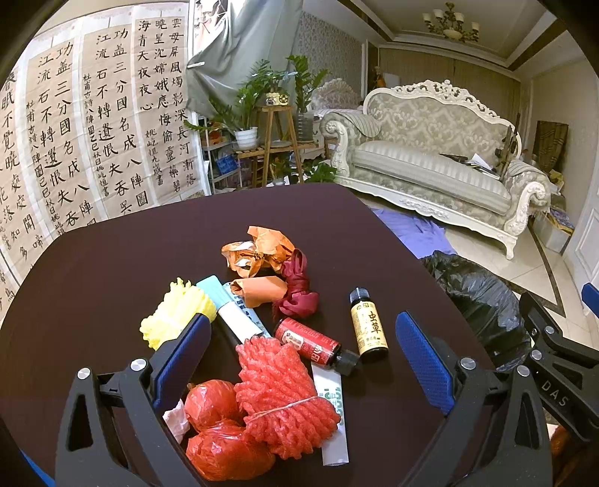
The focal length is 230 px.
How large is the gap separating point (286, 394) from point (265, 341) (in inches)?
1.45

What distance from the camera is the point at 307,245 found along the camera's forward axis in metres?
0.300

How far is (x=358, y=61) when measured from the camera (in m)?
3.313

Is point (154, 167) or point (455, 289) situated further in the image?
point (154, 167)

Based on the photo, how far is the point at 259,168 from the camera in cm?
168.7

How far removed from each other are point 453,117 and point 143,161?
2370 mm

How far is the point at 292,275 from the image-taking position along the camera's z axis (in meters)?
0.215

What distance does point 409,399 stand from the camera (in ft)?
0.459

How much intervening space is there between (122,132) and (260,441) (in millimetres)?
1213

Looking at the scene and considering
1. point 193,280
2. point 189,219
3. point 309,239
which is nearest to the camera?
point 193,280

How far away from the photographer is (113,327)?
0.181m

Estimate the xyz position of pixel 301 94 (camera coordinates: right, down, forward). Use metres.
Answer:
(-0.010, -1.040, 1.258)

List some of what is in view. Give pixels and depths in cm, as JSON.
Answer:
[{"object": "red plastic bag", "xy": [221, 442], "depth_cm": 9.1}, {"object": "dark table", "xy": [112, 270], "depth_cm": 25.5}, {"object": "brown bottle", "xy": [369, 326], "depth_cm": 17.7}, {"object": "dark red wrapper", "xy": [300, 292], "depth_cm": 20.9}, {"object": "white tube", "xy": [240, 318], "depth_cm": 18.7}, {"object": "red bottle", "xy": [311, 343], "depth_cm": 16.6}]

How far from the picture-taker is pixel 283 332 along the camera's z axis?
0.175 m

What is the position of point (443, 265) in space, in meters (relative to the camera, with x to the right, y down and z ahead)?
(0.270, 0.024, 0.381)

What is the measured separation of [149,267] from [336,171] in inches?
64.46

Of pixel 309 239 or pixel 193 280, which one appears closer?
pixel 193 280

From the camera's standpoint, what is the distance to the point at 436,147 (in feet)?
5.467
